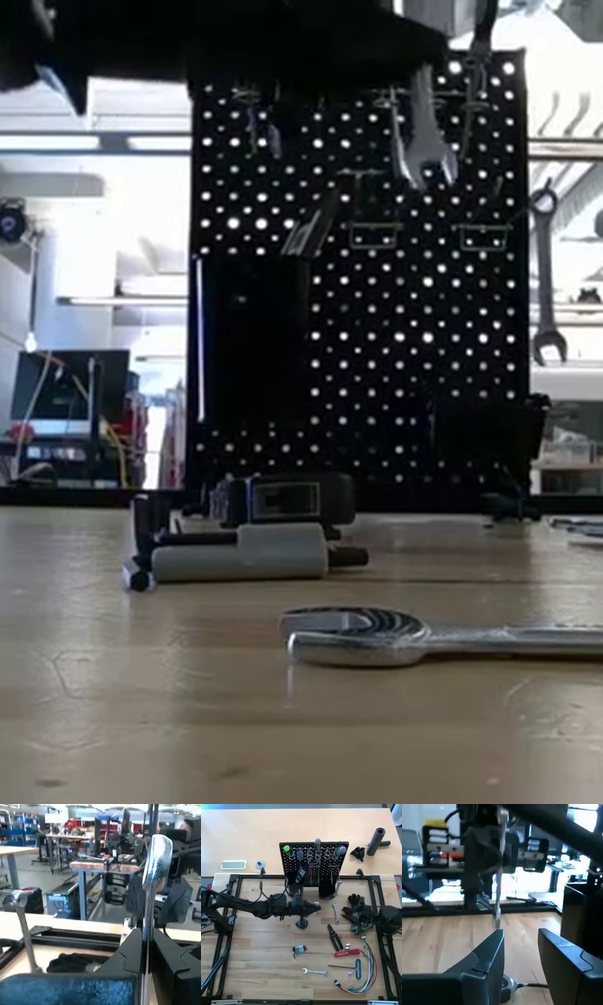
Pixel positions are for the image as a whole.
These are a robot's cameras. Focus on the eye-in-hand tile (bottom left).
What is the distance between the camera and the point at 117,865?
Approx. 168.2 cm
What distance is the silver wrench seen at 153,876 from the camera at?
Approx. 8.8 cm
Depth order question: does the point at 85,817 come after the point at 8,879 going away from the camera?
Yes
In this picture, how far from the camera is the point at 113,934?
Approx. 59.5 cm
